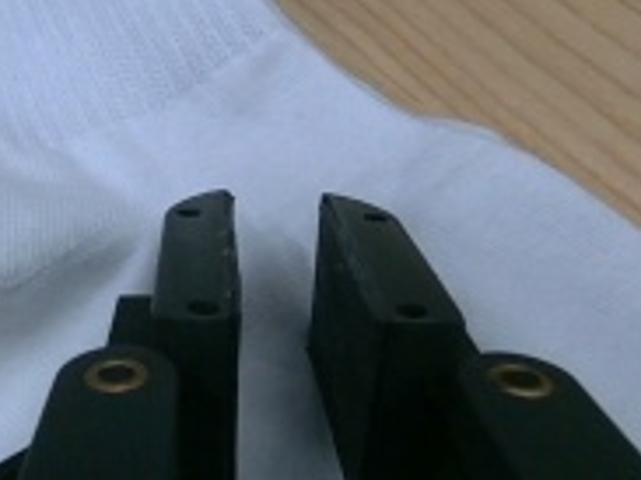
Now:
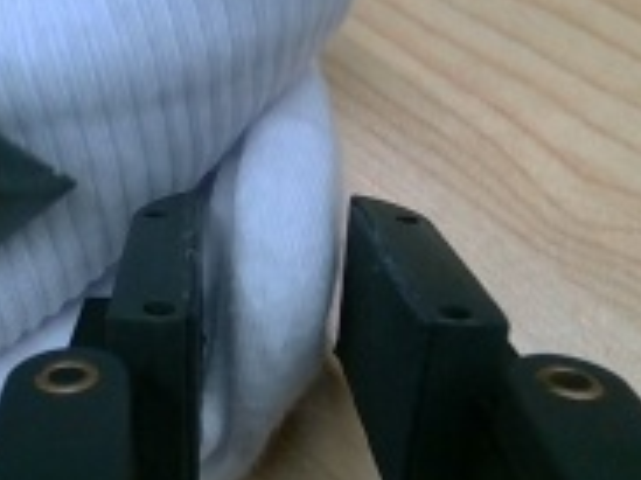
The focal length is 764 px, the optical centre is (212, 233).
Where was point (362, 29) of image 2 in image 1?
[549, 81]
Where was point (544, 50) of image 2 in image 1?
out of view
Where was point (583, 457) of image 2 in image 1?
on the gripper
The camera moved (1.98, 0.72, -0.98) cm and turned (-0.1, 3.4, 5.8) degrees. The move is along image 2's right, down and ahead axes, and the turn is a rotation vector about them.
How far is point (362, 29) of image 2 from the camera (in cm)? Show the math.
Match in image 1: (549, 81)
Lens distortion: small
With the camera's turn undone = (549, 81) rotated by (0.1, -3.4, -5.8) degrees = (480, 53)
Disparity in x = 480 - 362 = 118 px
Pixels from centre = 480 - 212 = 268 px
Depth = (focal length * move right - pixels from centre * move ahead) / disparity = (764 * 1.98 - 268 * (-0.98)) / 118 = (1512.72 - (-262.64)) / 118 = 1775.36 / 118 = 15.0 cm
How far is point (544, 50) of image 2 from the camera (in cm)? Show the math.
Match in image 1: out of view, so can't triangulate
Depth by eye ≈ 14.4 cm
